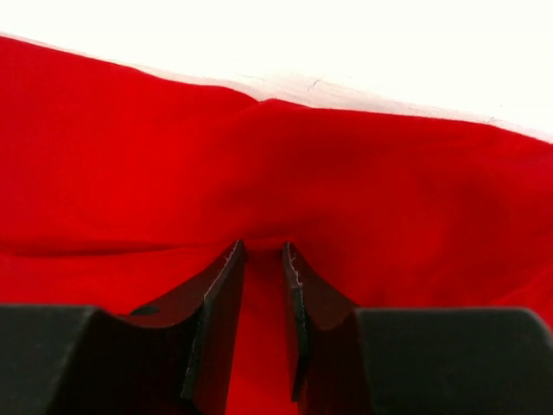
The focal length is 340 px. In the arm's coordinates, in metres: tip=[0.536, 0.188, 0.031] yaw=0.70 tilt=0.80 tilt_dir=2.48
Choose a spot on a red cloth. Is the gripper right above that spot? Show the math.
Red cloth: pixel (135, 172)
Where the gripper would land: (264, 248)
Error right in the image: about -0.064 m
Error up in the image: about 0.034 m
Image right, in the arm's axes = (cos(yaw), sin(yaw)) = (cos(0.70), sin(0.70)) = (0.765, 0.644)
Image up, in the arm's axes = (-sin(yaw), cos(yaw)) = (-0.644, 0.765)
Move = error right * image right + error up * image up = -0.064 * (0.765, 0.644) + 0.034 * (-0.644, 0.765) = (-0.071, -0.015) m
Target = tip + move = (0.536, 0.188) + (-0.071, -0.015) = (0.465, 0.173) m
Distance to move = sqrt((-0.071)^2 + (-0.015)^2) = 0.073 m
Lined up (within 0.02 m)? 0.073 >= 0.02, so no
